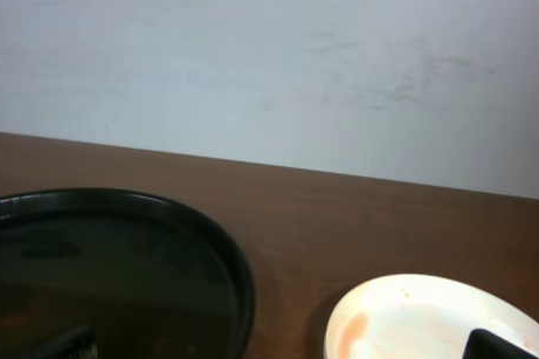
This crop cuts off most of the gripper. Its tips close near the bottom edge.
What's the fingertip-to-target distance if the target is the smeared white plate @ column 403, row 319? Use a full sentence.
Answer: The smeared white plate @ column 403, row 319 lies roughly 10.8 inches from the fingertips.
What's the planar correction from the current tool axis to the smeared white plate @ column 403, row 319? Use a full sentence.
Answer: Aligning the claw with the smeared white plate @ column 403, row 319 in the gripper's frame takes 4.3 inches right and 6.3 inches down.
